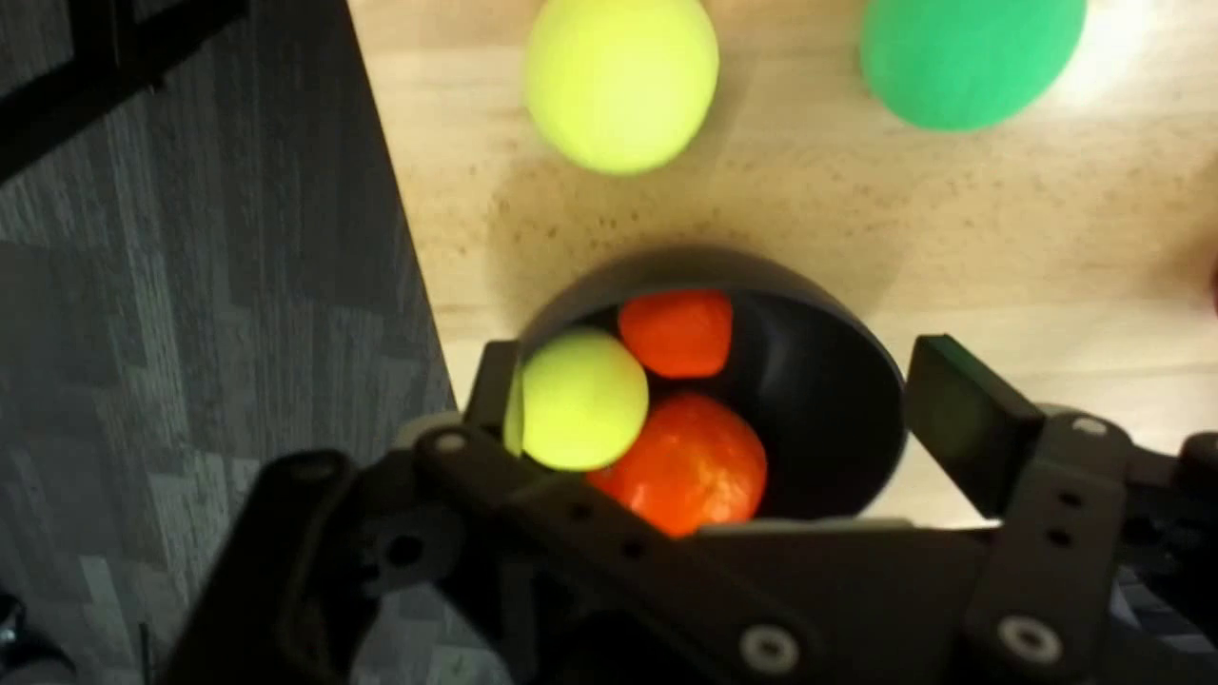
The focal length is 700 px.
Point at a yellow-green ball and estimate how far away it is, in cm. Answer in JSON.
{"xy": [623, 53], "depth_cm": 19.1}
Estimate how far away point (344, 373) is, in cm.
145.3
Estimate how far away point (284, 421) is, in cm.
153.5
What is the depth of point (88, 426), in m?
1.534
